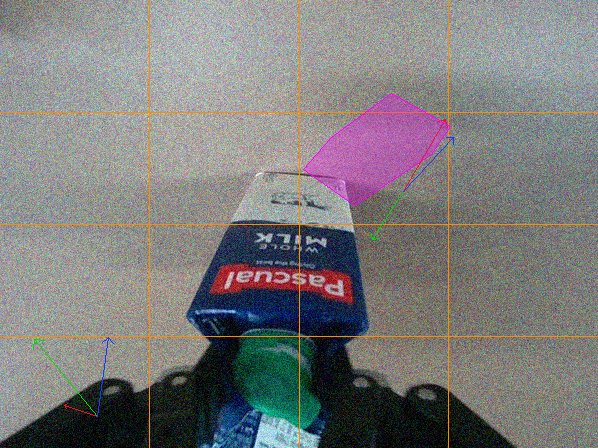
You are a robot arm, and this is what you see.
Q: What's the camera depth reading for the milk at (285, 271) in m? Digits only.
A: 0.150
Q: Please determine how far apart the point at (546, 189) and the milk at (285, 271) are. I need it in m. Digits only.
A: 0.264
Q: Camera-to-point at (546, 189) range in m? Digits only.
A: 0.301
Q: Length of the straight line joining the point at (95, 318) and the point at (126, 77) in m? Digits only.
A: 0.243
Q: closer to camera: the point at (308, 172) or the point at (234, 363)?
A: point at (234, 363)
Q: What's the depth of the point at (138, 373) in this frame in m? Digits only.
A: 0.399
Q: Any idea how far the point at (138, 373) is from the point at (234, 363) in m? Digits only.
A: 0.333
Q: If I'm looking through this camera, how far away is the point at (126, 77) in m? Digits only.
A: 0.275
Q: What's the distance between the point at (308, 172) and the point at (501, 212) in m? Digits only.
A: 0.169
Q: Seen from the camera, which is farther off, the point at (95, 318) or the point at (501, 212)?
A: point at (95, 318)
